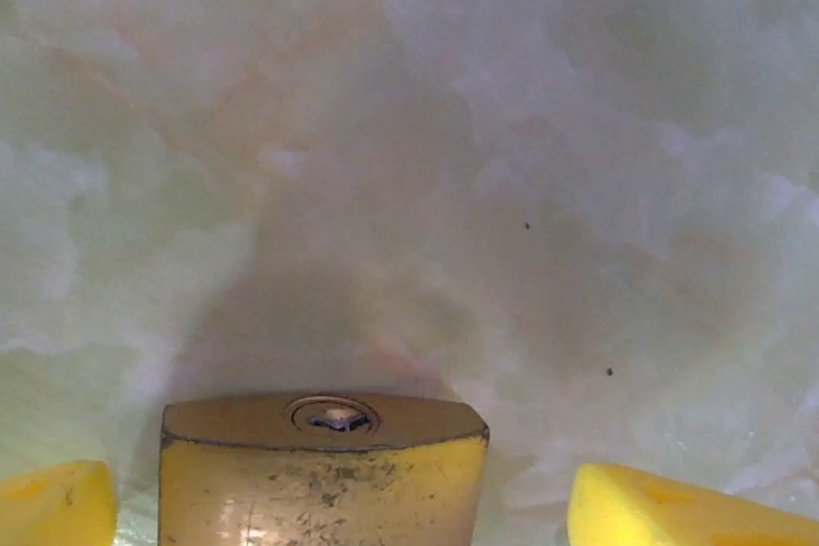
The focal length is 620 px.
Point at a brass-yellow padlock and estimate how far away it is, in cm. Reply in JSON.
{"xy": [319, 512], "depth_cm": 7.4}
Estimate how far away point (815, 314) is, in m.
0.117
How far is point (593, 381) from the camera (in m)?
0.110
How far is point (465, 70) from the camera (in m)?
0.090
